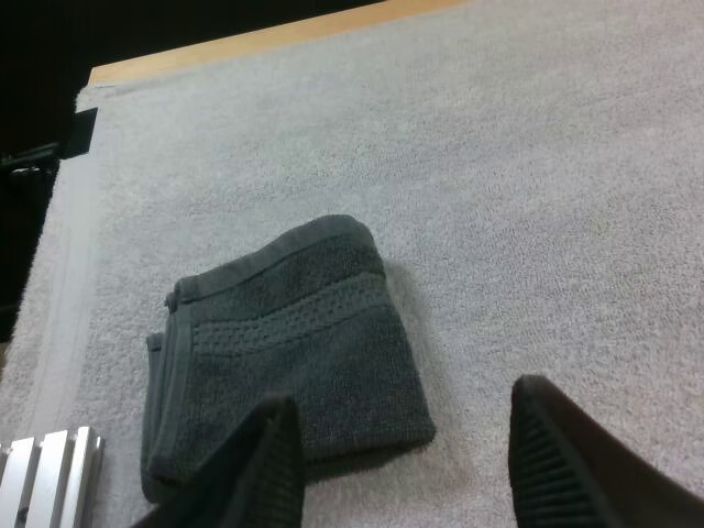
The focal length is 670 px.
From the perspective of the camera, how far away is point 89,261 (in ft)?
1.668

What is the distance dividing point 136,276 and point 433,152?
0.247m

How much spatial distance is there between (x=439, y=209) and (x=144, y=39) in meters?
0.478

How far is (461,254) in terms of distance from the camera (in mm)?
448

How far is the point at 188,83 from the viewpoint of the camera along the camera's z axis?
686 mm

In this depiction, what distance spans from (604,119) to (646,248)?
0.500ft

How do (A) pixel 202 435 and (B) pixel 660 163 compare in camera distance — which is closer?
(A) pixel 202 435

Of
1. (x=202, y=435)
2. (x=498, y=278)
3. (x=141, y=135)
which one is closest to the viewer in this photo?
(x=202, y=435)

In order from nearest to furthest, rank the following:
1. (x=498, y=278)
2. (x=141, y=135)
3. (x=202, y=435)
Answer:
(x=202, y=435), (x=498, y=278), (x=141, y=135)

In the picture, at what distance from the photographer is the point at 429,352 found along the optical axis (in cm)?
39.3

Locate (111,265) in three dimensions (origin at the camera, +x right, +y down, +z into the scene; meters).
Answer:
(-0.189, -0.008, 0.500)

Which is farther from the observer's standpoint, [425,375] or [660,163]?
[660,163]

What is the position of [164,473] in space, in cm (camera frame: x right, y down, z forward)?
(-9.8, 9.6, 32.9)

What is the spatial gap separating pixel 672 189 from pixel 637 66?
173 mm

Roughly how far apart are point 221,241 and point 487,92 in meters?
0.268

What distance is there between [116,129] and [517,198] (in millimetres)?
394

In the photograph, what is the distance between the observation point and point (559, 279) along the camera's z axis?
0.416 metres

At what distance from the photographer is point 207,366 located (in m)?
0.371

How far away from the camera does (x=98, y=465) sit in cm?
36.7

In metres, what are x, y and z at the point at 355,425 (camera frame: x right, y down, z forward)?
(-0.005, 0.073, 0.329)

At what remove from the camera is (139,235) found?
52.1cm

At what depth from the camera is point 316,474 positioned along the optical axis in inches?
13.54

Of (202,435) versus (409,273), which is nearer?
(202,435)
